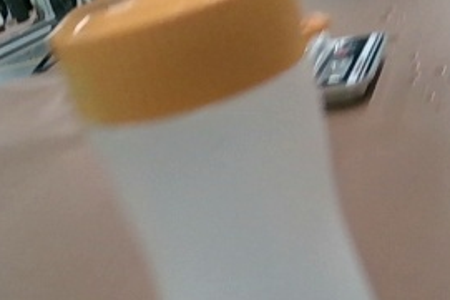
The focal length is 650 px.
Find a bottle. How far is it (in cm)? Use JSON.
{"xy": [188, 77], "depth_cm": 11.5}
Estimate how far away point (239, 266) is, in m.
0.138
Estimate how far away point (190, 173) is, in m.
0.126
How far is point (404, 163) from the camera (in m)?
0.395
